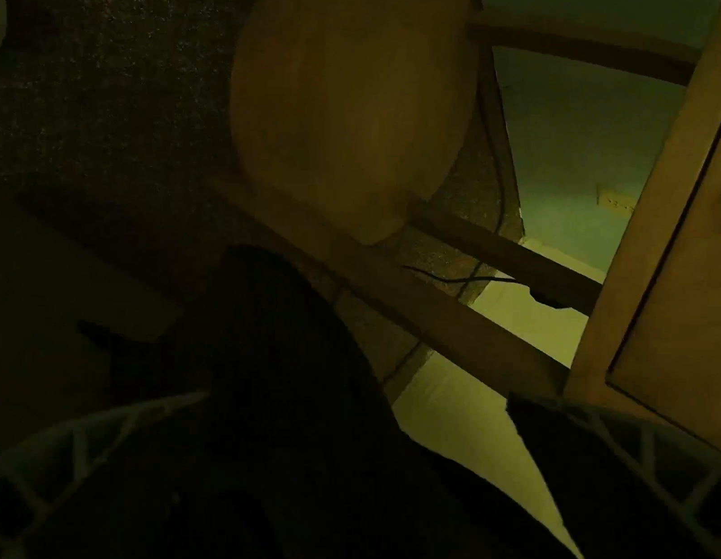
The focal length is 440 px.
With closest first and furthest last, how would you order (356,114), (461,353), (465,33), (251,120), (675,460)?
(675,460)
(461,353)
(251,120)
(356,114)
(465,33)

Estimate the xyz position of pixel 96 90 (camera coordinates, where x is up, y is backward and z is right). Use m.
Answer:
(0.201, -0.433, -0.281)

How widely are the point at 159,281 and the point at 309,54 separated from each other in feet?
1.153

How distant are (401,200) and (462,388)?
77.9 centimetres

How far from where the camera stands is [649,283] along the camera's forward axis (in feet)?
0.619

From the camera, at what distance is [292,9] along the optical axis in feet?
1.394

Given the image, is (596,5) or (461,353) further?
(596,5)

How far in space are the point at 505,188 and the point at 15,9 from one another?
1063mm

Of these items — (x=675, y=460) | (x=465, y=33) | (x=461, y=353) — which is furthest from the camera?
(x=465, y=33)

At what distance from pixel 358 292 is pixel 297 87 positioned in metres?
0.239

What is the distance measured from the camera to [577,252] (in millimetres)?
1235

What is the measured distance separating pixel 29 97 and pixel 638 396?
1.845 feet

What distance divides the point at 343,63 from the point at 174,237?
305 mm

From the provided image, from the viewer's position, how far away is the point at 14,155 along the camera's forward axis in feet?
1.325

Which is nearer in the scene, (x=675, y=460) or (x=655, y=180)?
(x=675, y=460)

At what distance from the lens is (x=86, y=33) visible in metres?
0.401

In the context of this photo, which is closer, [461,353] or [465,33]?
[461,353]

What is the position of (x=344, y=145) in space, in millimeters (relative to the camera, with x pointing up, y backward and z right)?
(163, -527, -18)

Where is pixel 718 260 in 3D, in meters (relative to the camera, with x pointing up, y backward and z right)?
(0.008, -0.161, 0.146)

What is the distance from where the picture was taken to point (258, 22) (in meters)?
0.423

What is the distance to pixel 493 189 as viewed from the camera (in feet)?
3.593

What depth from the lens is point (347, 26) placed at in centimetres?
46.3

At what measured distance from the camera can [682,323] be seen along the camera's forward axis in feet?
0.584
